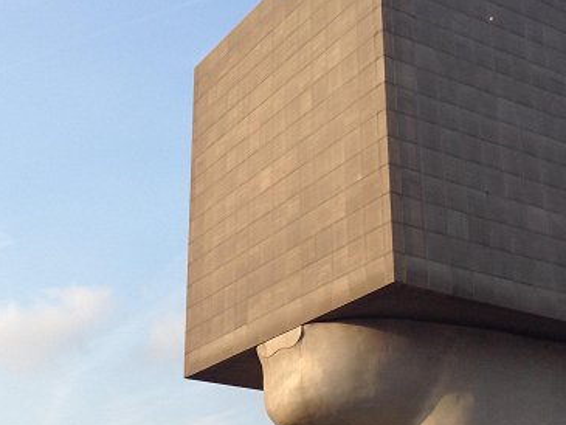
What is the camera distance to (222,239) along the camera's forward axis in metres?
37.1

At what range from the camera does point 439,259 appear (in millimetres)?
28737

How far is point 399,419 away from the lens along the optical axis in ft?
98.8

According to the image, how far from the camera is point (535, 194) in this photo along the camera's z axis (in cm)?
3214

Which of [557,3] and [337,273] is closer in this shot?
[337,273]

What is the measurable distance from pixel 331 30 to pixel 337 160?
5.07 metres

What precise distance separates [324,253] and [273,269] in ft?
10.5

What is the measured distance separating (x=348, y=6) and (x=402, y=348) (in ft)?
37.4

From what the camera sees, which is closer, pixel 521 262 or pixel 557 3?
pixel 521 262

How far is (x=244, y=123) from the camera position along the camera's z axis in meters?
37.9

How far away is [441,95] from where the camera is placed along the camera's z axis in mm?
31465

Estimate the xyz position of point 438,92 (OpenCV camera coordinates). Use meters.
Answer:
(4.84, -3.75, 31.45)

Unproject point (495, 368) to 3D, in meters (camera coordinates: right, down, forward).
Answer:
(6.67, 4.91, 31.33)

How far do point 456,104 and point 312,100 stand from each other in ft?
16.1

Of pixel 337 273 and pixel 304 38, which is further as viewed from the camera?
pixel 304 38

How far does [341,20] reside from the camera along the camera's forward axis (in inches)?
1312

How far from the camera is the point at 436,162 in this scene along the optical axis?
30.3 metres

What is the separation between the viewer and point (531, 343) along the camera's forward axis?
32.4 metres

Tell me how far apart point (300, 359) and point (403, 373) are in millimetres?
3295

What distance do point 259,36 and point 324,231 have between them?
10891 mm

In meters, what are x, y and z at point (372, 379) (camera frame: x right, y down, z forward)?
(2.70, 5.01, 29.79)
